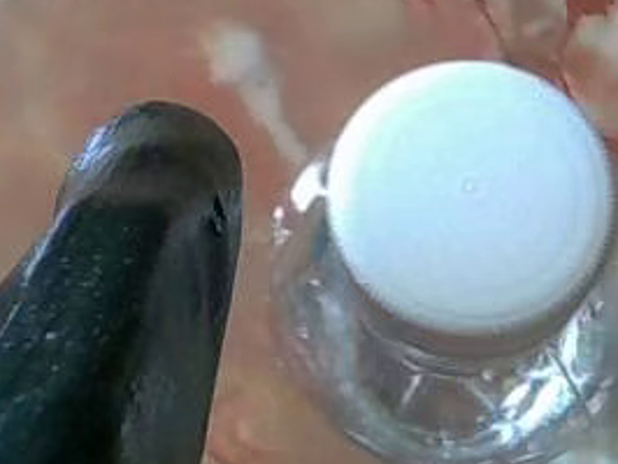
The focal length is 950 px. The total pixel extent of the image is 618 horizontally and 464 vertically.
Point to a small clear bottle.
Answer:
[468, 267]

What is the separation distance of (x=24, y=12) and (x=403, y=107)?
19.1cm

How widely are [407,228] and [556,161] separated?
0.049 feet

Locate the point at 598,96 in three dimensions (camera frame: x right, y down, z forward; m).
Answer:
(0.071, -0.033, 0.222)

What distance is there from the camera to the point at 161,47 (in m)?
0.242

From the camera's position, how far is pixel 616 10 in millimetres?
228

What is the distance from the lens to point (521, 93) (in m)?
0.085

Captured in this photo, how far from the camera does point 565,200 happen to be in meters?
0.081

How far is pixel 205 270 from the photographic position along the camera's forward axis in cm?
9.2

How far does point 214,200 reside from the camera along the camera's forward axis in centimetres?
9.5

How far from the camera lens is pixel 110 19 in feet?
0.807

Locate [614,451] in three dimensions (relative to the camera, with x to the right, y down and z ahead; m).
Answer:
(0.065, 0.047, 0.202)

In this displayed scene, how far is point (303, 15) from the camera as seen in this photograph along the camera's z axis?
0.784ft
